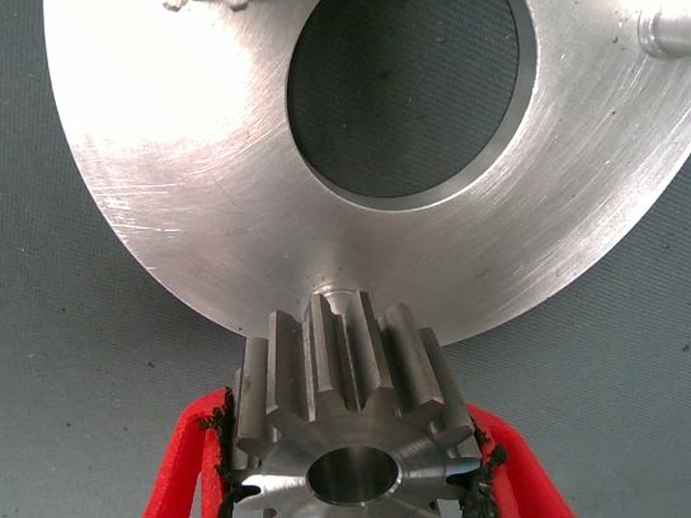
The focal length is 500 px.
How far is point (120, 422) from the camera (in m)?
0.148
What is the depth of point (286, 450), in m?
0.077
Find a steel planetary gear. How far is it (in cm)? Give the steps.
Pixel: (353, 438)
Edge pixels: (238, 419), (470, 419)
Size in pixels = 470 - 238 = 232 px
True size ≈ 3.6 cm
Distance from the camera = focal length × true size / size in pixels = 500 × 3.6 / 232 = 7.8 cm
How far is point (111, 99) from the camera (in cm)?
9.5
